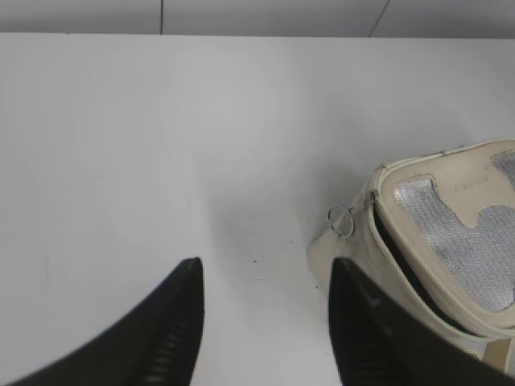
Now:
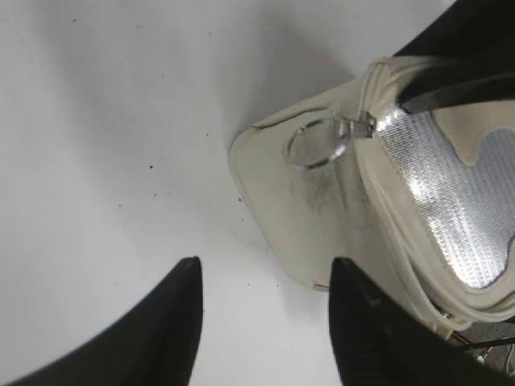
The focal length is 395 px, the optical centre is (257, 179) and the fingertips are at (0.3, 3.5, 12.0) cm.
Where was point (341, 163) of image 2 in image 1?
[362, 227]
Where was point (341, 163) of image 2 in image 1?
[362, 227]
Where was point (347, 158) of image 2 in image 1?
[364, 223]
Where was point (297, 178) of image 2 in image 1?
[343, 249]
